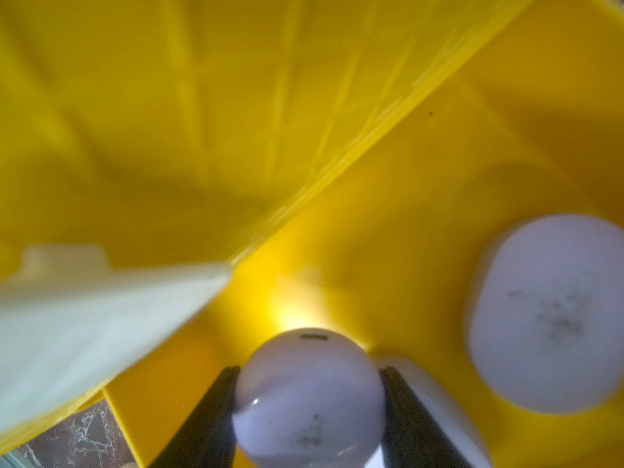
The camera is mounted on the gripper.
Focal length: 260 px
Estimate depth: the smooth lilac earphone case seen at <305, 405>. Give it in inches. 3
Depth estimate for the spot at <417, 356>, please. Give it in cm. 12
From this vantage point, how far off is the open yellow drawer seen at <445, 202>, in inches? 5
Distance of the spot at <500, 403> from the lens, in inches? 5
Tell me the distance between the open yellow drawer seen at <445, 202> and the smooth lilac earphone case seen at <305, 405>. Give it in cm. 9
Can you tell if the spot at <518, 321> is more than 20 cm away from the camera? no
